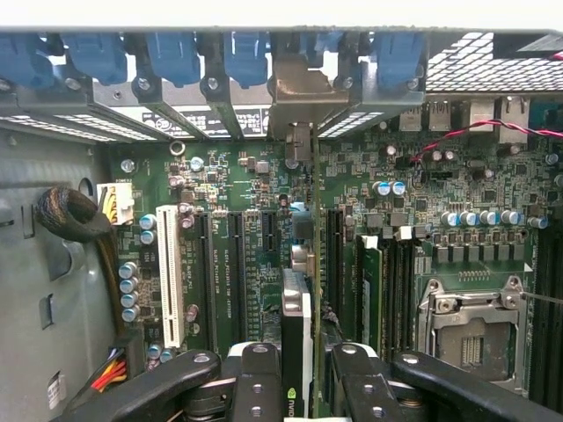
(1) Give the depth of pixel x=479, y=319 relative to the camera. Answer in inches.
Solution: 9.1 inches
(2) Work out how far pixel x=142, y=200 is from the camera's viewpoint. Answer in inches.
Solution: 8.4 inches
(3) what is distance of pixel x=380, y=25 to the camera
Answer in inches.
Solution: 2.6 inches
(4) What distance is pixel x=380, y=155 from the camera at? Answer in inches.
Solution: 8.6 inches
(5) How far is pixel x=170, y=314 from me, looking through this camera? Answer in inches.
Solution: 8.3 inches
(6) Is pixel x=59, y=150 out past 3.5 inches from the camera?
Solution: yes
(7) i need the depth for pixel x=441, y=112
Answer in inches.
Solution: 7.9 inches
